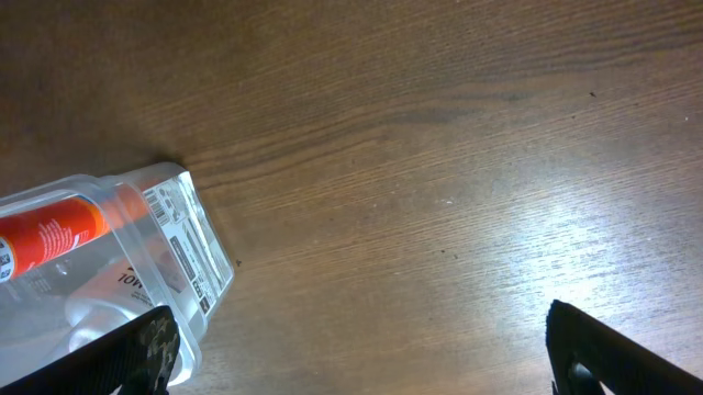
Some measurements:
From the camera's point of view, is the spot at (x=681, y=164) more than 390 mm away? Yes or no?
no
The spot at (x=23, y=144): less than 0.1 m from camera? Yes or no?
no
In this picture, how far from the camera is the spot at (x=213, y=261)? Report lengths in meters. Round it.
0.27 m
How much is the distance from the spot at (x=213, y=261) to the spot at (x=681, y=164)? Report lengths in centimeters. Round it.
35 cm
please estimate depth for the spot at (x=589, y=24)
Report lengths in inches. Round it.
9 in
